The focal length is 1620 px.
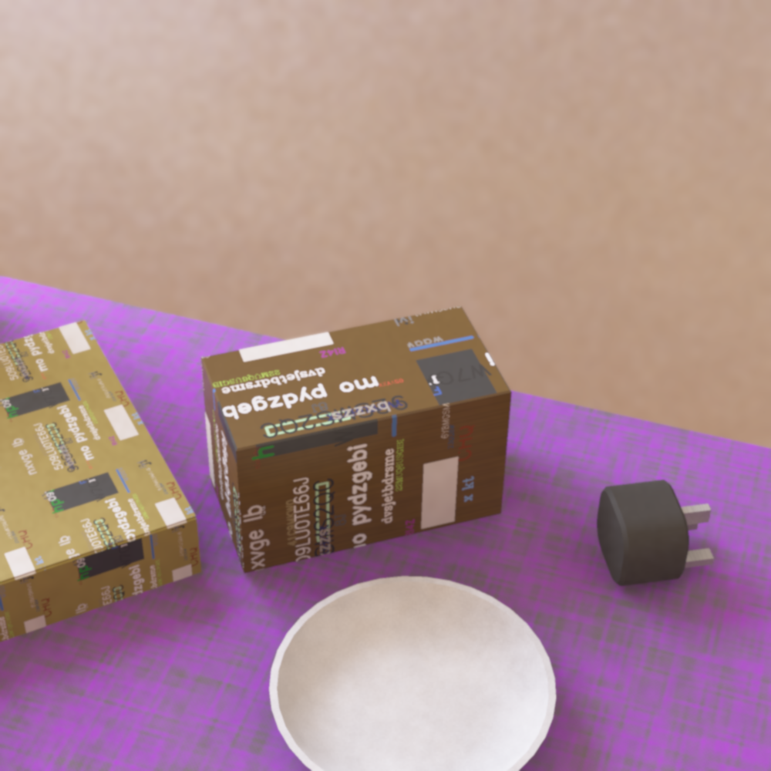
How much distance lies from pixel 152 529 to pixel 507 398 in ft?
0.547

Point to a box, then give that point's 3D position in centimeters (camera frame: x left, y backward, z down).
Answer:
(355,436), at (1.3, -70.3, 2.2)

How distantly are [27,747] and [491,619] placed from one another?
20.1cm

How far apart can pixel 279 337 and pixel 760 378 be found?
1.108ft

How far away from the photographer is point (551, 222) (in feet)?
3.337

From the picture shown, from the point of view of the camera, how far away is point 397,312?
1105mm

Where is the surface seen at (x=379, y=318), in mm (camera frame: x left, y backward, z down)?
(4, -1114, -46)

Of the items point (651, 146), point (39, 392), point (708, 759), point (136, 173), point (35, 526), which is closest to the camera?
point (708, 759)

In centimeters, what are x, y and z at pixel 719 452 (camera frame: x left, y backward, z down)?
(-16.5, -80.2, 3.3)

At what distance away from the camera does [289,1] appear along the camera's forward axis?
975 mm

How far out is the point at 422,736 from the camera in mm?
666

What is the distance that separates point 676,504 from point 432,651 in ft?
0.417

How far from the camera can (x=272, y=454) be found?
694 millimetres

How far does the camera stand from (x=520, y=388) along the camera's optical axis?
1.113 m

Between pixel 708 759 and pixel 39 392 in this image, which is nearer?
pixel 708 759

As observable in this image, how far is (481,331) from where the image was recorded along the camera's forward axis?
3.584 ft

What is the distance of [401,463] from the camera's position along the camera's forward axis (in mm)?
723

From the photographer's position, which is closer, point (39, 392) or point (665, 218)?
point (39, 392)
